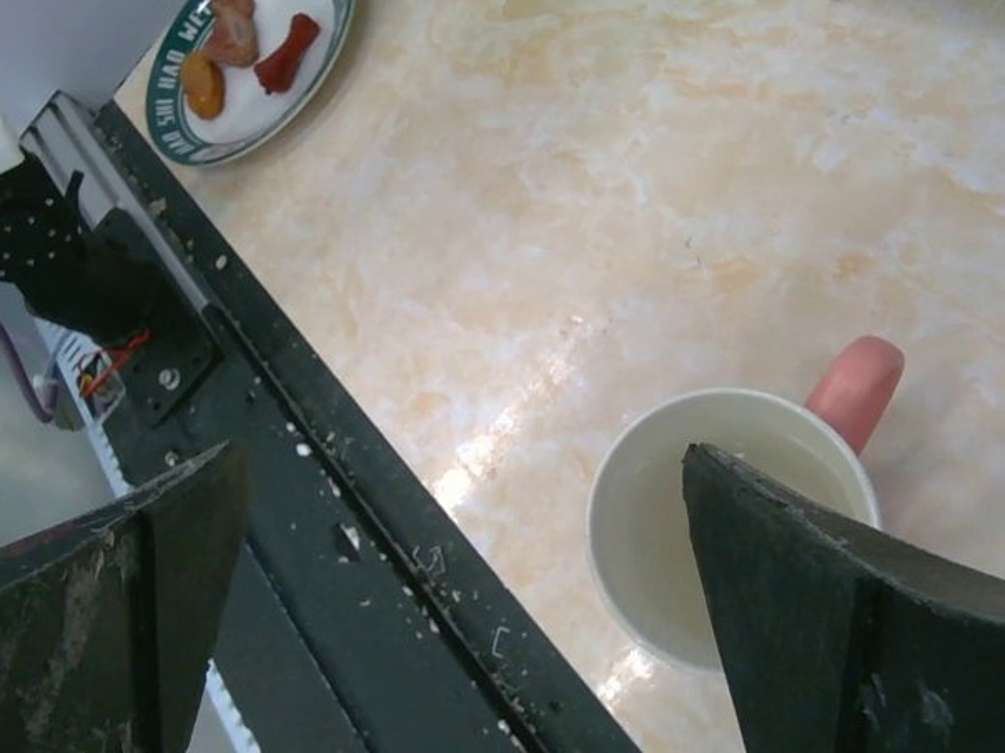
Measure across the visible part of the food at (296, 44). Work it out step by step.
True size ≈ 6.1 cm
Edges: (263, 87), (315, 22)
Apparent size = √((315 − 263)² + (87 − 22)²) = 83 px
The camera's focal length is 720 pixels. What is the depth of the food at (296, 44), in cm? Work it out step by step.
Distance from the camera = focal length × true size / apparent size = 720 × 6.1 / 83 = 52.9 cm
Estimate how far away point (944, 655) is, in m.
0.067
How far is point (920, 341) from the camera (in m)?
0.286
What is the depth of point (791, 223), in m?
0.324
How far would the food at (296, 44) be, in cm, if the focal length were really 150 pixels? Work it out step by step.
Distance from the camera = focal length × true size / apparent size = 150 × 6.1 / 83 = 11.0 cm
